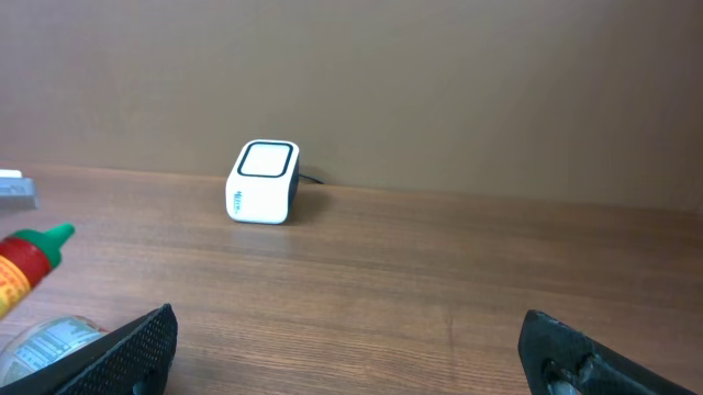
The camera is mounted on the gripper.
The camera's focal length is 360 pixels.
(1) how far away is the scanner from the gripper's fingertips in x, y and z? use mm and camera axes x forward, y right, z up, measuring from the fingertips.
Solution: (402, -117, 57)
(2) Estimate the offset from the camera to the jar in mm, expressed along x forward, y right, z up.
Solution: (227, -192, -93)
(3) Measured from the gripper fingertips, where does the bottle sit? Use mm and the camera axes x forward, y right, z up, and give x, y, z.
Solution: (101, -181, -6)
